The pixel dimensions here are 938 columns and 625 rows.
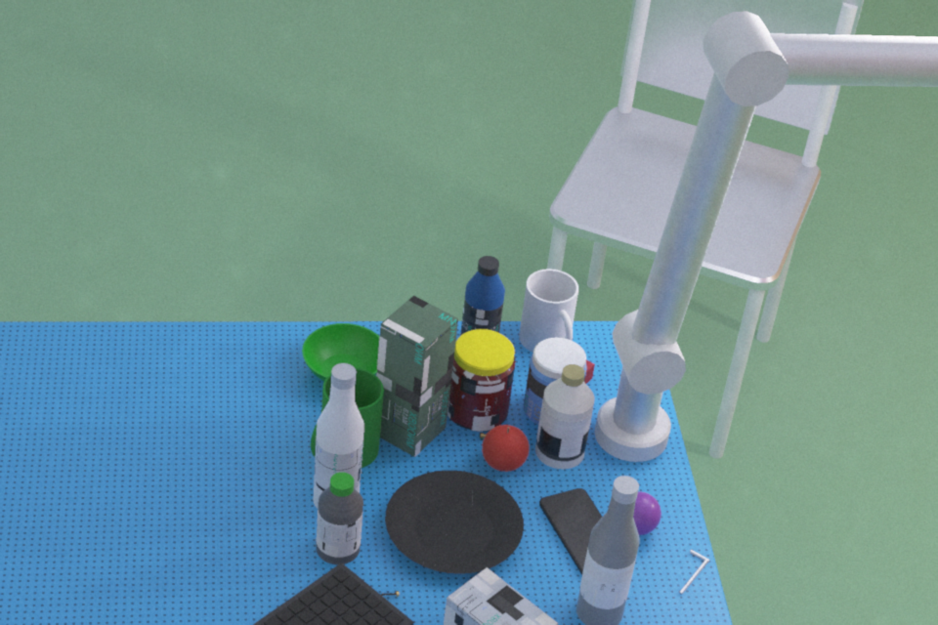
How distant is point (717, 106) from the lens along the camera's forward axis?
217.7 cm

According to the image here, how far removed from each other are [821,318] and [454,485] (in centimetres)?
170.2

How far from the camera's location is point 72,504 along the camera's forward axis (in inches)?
93.38

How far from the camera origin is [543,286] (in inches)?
105.45

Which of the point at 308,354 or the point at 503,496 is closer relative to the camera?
the point at 503,496

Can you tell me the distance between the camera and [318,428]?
2.320 meters

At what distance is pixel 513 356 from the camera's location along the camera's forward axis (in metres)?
2.486

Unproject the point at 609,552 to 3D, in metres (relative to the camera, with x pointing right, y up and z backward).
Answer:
(0.169, -0.288, -2.203)

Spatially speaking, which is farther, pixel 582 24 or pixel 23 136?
pixel 582 24

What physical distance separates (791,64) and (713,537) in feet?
4.824

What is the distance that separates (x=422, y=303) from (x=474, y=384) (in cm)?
14.0

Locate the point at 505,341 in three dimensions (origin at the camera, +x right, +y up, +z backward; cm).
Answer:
(5.0, -3.9, -250.6)

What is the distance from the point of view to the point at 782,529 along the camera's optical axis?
3.462 metres

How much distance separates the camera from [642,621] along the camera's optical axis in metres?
2.310

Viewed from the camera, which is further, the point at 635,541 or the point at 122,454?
the point at 122,454

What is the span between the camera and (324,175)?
13.673ft

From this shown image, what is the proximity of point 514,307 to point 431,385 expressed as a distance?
4.799 feet
